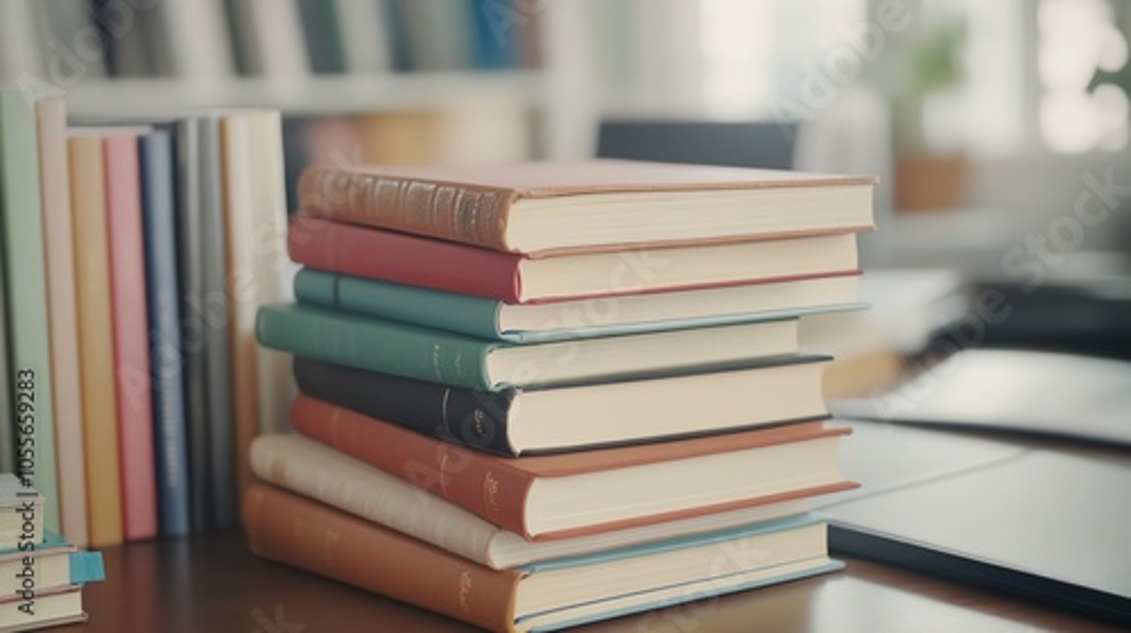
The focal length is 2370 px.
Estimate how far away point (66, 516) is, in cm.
116.6
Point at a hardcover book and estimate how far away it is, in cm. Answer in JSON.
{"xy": [455, 521], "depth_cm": 101.1}
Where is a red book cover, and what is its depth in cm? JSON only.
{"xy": [514, 478], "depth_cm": 97.4}
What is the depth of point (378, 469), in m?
1.086
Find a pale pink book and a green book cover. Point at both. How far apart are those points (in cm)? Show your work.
Pale pink book: at (64, 313), depth: about 115.7 cm
Green book cover: at (376, 344), depth: about 106.2 cm
Offset in the image plane: about 16.1 cm
Depth offset = 115.7 - 106.2 = 9.5 cm
Total distance = sqrt(offset in the image plane^2 + depth offset^2) = sqrt(16.1^2 + 9.5^2) = 18.7 cm
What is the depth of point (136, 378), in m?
1.181
